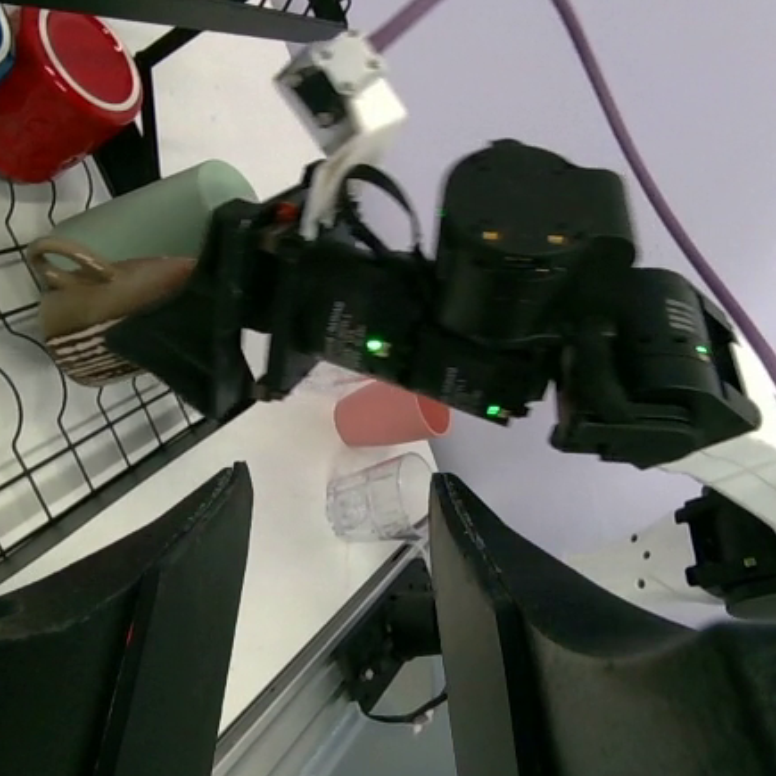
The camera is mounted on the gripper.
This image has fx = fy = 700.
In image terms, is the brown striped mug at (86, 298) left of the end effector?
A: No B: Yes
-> B
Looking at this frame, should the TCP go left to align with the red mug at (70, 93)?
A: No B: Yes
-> B
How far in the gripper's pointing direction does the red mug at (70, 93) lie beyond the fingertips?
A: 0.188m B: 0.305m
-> B
